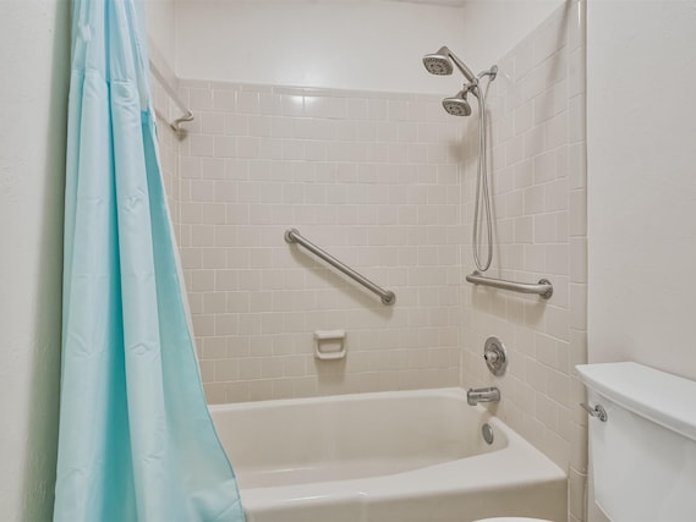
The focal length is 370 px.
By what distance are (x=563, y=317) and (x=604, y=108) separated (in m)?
0.59

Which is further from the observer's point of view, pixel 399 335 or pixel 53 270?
pixel 399 335

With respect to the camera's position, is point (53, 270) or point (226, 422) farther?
point (226, 422)

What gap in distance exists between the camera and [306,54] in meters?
1.72

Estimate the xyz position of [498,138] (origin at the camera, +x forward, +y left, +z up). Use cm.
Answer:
(149, -59, 48)

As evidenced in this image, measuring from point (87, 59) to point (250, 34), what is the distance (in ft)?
3.97

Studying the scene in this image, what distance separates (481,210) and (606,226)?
662 mm

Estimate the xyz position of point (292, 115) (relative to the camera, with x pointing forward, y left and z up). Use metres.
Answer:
(1.69, 0.25, 0.66)

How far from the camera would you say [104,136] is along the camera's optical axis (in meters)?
0.68

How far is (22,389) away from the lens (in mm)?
605

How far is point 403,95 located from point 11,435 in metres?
1.79

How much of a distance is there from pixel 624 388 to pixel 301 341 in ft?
4.06

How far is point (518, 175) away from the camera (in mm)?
1363

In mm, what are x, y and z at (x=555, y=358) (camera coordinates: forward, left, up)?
(1172, -643, -303)

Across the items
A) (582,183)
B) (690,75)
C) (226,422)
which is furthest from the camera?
(226,422)

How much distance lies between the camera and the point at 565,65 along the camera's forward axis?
3.70ft

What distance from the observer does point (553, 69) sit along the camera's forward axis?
118cm

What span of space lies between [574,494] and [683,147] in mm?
945

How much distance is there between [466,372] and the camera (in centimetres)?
177

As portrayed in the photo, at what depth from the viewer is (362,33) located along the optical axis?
69.5 inches

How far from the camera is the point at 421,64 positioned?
181cm

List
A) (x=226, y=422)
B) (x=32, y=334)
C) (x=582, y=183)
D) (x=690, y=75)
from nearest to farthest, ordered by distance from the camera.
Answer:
(x=32, y=334) < (x=690, y=75) < (x=582, y=183) < (x=226, y=422)

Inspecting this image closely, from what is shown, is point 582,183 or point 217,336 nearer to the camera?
point 582,183
